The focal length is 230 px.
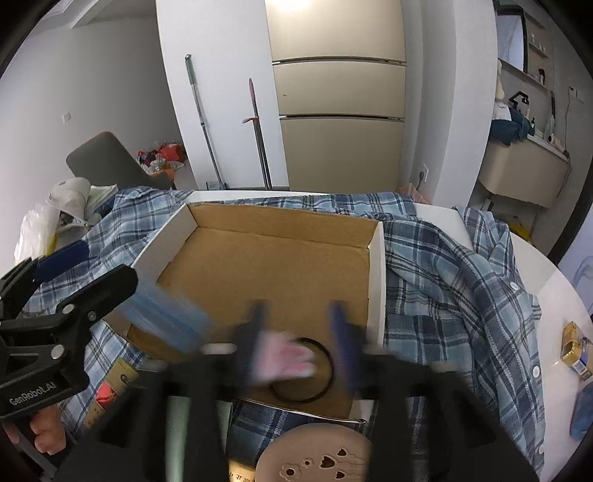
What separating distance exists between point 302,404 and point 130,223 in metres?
0.351

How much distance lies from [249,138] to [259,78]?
44.1 cm

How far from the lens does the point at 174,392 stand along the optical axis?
0.212ft

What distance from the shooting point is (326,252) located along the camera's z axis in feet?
0.803

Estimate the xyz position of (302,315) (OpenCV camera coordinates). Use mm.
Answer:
(6, 60, 196)

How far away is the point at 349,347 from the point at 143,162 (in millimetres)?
3090

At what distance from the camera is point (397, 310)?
0.628 feet

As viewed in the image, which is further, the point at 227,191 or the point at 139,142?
the point at 139,142

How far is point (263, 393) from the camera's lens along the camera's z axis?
5.83 inches

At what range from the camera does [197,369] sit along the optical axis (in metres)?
0.067

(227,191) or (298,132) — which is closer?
(227,191)

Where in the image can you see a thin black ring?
[302, 371]

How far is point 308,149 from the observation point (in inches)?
36.67

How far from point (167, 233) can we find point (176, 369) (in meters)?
0.215

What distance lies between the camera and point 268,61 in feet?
3.356

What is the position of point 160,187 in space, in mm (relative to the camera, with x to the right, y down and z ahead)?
(-762, -341, 1089)

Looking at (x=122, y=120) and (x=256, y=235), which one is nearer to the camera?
(x=256, y=235)

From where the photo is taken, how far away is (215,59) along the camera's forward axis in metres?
1.020

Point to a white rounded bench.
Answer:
[556,289]
